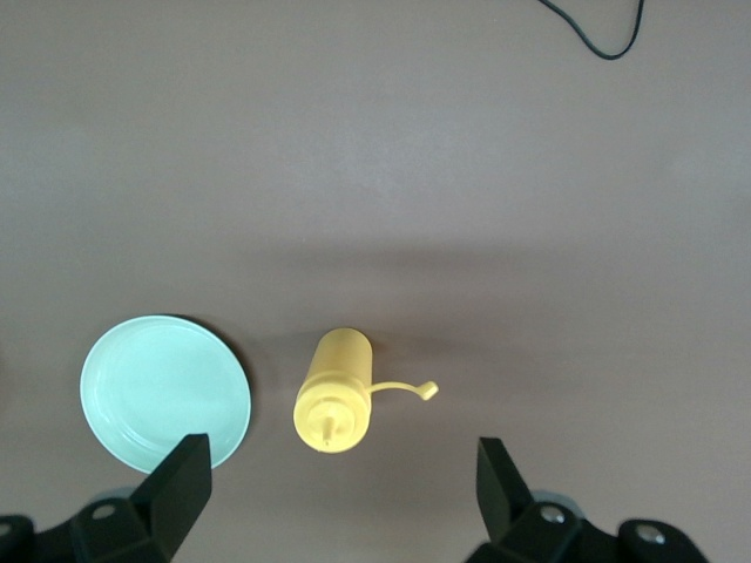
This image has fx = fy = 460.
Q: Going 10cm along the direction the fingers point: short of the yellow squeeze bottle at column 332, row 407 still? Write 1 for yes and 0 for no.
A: 1
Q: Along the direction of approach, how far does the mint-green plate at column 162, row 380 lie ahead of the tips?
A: around 36.5cm
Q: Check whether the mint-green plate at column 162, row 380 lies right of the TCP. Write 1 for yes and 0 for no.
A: 0
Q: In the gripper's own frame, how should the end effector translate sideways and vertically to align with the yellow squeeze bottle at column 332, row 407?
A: 2.3cm left, 5.9cm down
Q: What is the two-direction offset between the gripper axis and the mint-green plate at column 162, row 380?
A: 24.1cm left, 9.8cm down
